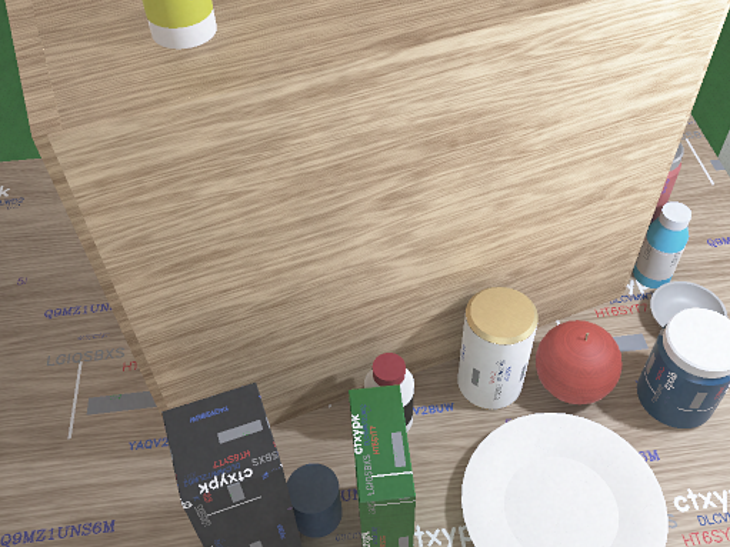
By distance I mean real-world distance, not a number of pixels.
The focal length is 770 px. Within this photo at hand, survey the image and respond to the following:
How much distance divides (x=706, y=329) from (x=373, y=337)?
30.7cm

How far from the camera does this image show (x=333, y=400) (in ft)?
2.54

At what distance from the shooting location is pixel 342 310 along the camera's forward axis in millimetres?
671

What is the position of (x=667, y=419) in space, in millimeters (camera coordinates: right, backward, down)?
(294, -736, 142)

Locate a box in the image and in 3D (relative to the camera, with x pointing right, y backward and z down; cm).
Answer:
(383,483), at (1.3, -53.7, 14.7)

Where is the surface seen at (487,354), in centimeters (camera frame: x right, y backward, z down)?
(11.2, -69.4, 7.4)

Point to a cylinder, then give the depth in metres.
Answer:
[315,499], 0.657 metres

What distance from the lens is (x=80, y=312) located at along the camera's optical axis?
86.4 cm

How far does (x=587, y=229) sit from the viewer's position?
2.389 feet

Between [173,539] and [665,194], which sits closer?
[173,539]

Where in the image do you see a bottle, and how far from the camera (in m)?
(663, 246), 0.809 m

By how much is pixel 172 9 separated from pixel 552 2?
25.3 centimetres

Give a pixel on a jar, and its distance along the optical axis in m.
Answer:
[690,367], 0.675 m

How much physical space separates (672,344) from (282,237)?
1.209 ft

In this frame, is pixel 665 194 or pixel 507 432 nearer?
pixel 507 432

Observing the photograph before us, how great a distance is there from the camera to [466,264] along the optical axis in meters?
0.69

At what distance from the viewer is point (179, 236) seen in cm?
53.6

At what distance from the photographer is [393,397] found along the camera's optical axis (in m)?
0.58

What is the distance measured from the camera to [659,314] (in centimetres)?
82.9

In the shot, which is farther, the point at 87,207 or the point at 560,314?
the point at 560,314
